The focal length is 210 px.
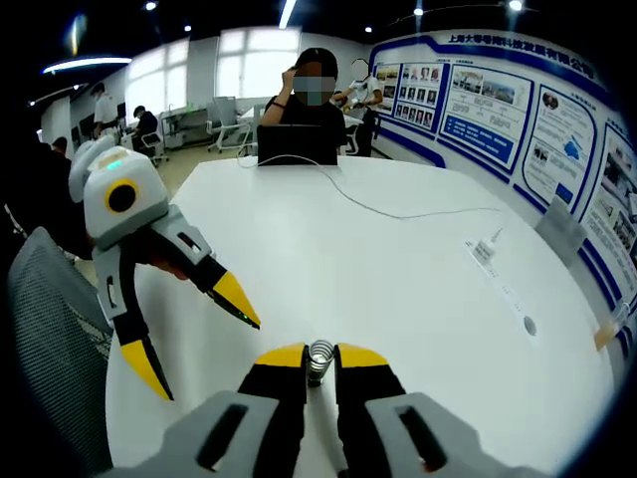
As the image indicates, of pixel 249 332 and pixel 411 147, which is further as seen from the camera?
pixel 411 147

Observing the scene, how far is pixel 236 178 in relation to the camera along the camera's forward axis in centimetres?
46.1

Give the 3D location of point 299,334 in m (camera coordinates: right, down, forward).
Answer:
(-0.023, 0.088, 0.195)

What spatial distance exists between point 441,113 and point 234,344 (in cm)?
302.7

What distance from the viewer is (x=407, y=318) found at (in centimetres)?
21.9

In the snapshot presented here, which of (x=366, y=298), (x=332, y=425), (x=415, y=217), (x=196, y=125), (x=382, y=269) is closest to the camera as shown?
(x=332, y=425)

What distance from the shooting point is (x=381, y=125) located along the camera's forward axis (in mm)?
3411

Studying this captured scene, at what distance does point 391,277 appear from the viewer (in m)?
0.27

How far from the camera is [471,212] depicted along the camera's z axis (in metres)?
0.47

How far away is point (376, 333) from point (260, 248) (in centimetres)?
18.7

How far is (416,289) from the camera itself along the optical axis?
0.829 feet

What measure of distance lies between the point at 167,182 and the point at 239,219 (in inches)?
109.16

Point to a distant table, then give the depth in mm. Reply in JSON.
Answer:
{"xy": [351, 119], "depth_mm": 1835}

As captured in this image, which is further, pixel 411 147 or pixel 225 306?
pixel 411 147

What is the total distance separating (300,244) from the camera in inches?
11.74

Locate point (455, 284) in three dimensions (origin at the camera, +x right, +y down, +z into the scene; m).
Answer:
(0.199, 0.057, 0.265)

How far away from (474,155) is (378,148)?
2.26 metres

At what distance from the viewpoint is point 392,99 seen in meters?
2.88
